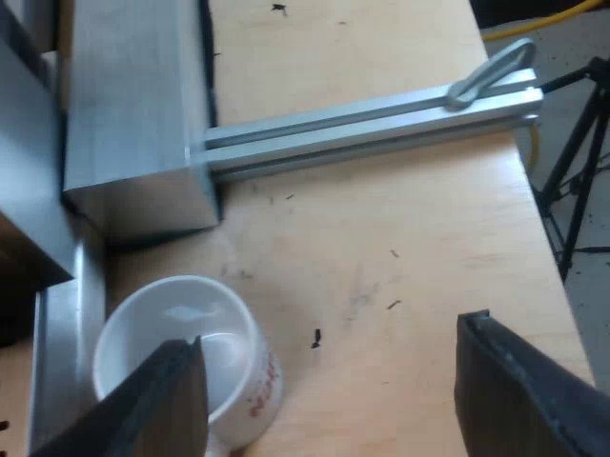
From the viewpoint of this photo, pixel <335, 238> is 41.3 centimetres away.
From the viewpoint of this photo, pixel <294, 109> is 46.3 centimetres away.
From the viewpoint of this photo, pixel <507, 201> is 41.2 centimetres away.
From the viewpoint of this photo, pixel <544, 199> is 114.0 centimetres away.
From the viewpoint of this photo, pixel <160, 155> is 35.9 centimetres away.
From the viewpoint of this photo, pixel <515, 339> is 10.5 centimetres away.
